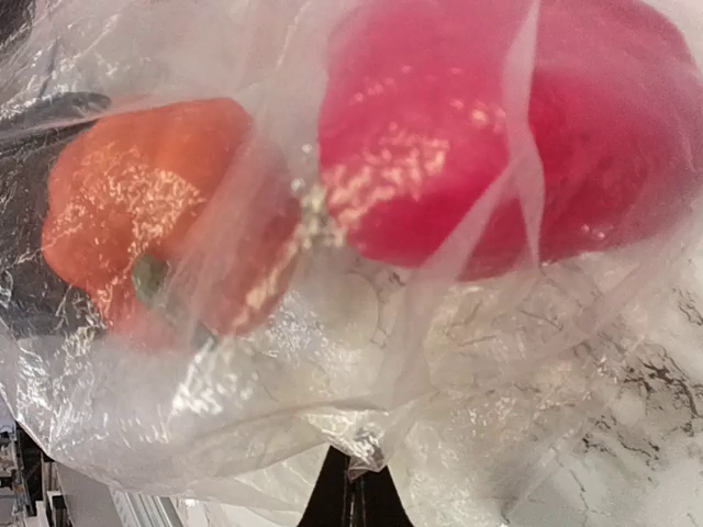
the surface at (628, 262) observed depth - 8.5cm
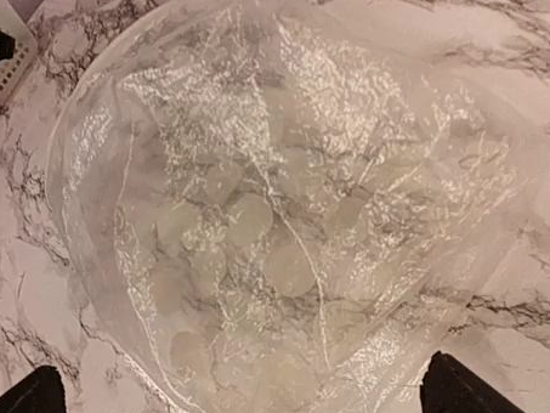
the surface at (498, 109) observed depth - 21.7cm
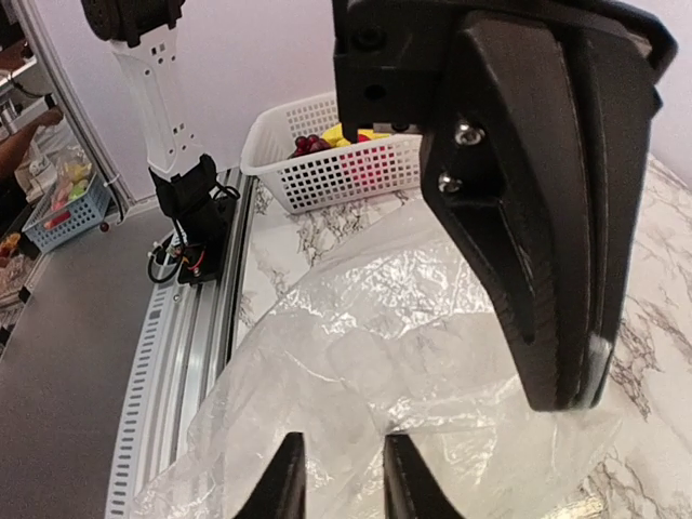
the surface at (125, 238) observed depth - 63.5cm
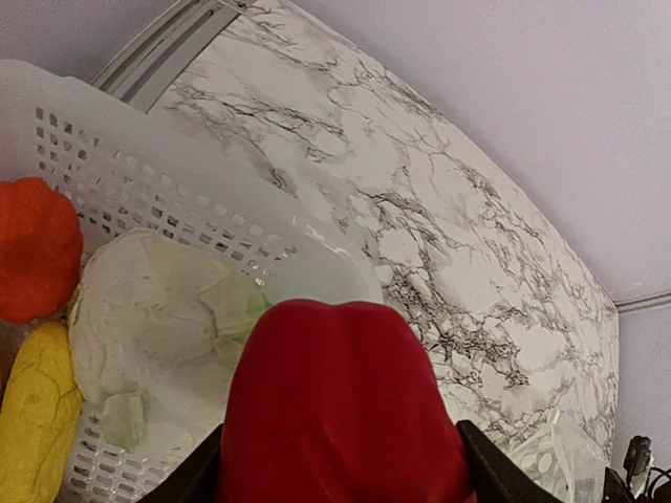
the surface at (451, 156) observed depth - 44.9cm
